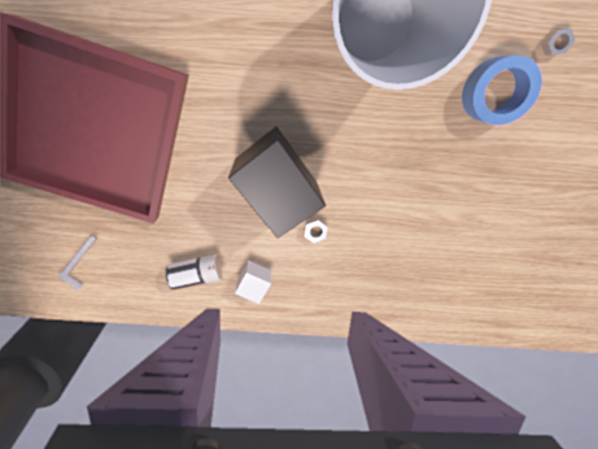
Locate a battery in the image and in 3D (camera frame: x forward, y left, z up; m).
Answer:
(193, 271), at (0.336, 0.101, -0.045)

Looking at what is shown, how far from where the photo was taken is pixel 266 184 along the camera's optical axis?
0.883 feet

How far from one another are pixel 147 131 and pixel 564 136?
1.137 ft

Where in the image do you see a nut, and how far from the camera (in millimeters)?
(319, 234), 352 millimeters

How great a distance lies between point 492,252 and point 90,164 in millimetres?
383

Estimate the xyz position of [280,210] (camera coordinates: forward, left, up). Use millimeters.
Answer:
(278, 15, 9)

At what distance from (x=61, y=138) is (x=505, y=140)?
0.375m

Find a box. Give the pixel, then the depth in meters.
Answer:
(276, 183), 0.269 meters

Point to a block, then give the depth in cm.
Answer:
[253, 282], 34.4 cm

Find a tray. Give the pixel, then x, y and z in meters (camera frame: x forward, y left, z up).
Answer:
[86, 118], at (0.296, 0.180, 0.089)

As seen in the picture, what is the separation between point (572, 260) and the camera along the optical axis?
388 mm

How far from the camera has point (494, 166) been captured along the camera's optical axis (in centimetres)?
34.5

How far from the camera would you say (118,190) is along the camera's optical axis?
1.056ft

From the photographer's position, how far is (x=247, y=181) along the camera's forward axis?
26.7 centimetres

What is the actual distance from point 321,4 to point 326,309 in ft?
0.895

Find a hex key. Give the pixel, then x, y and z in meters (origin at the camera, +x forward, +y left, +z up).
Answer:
[75, 262], at (0.342, 0.224, -0.038)

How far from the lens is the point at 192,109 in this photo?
305mm

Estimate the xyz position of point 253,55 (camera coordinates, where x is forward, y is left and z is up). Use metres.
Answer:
(0.294, 0.038, 0.131)

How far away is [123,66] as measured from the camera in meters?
0.285

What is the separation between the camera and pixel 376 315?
400 millimetres
